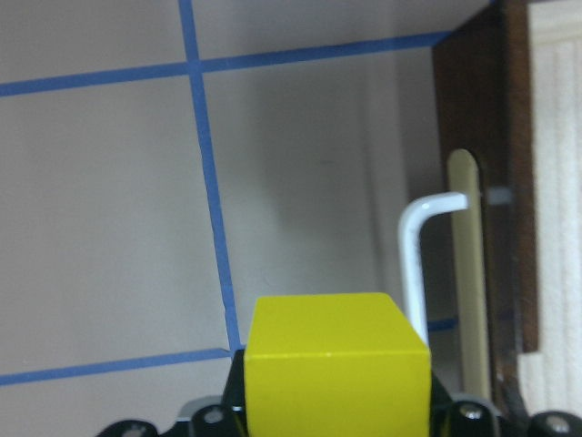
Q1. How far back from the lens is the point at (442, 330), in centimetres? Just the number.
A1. 37.6

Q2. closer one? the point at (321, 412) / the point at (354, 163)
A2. point at (321, 412)

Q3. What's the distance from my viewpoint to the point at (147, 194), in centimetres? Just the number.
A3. 34.6

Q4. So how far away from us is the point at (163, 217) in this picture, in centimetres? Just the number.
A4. 34.9

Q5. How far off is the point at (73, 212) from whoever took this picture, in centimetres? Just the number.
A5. 34.6

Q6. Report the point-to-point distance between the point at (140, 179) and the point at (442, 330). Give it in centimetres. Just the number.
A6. 29.0

